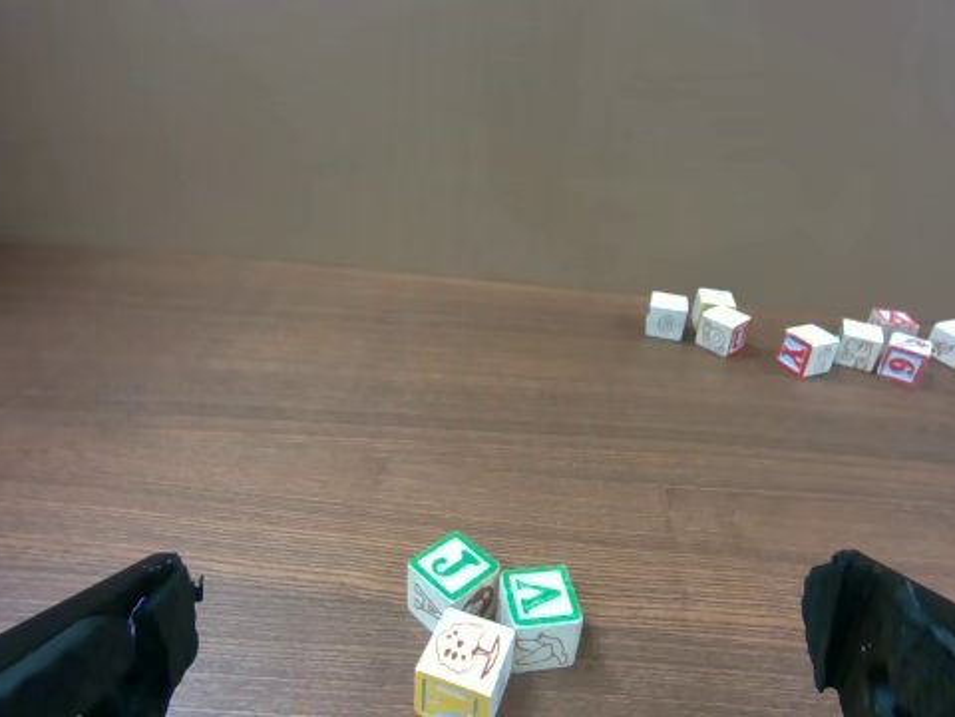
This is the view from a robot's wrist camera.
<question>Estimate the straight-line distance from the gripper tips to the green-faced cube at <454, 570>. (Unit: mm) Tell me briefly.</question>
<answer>Around 192 mm to the green-faced cube at <454, 570>.</answer>
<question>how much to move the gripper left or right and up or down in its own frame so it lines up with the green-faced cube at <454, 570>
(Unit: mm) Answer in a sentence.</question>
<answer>Go 24 mm to the left and 131 mm down.</answer>
